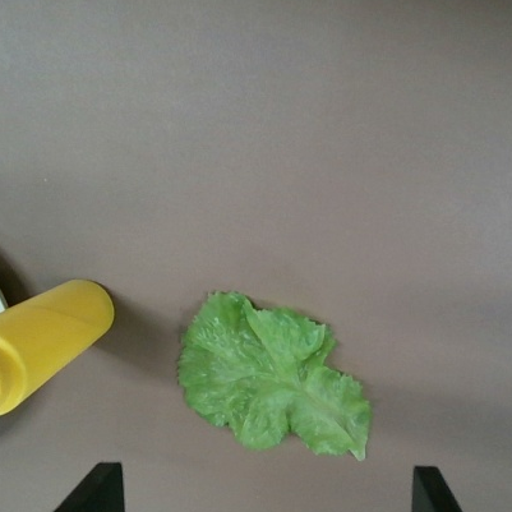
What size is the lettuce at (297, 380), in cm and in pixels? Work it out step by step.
Actual span ~ 14.4 cm
Endpoints: (178, 359), (363, 392)
Apparent span = sqrt((363 - 178)**2 + (392 - 359)**2) = 188 px
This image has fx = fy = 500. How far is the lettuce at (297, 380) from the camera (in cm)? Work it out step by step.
Depth = focal length * actual span / apparent span = 500 * 14.4 / 188 = 38.3 cm
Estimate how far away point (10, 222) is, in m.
0.364
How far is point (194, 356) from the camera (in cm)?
37.9
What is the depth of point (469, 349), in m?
0.377
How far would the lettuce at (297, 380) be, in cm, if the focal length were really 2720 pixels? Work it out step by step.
Depth = focal length * actual span / apparent span = 2720 * 14.4 / 188 = 208.3 cm
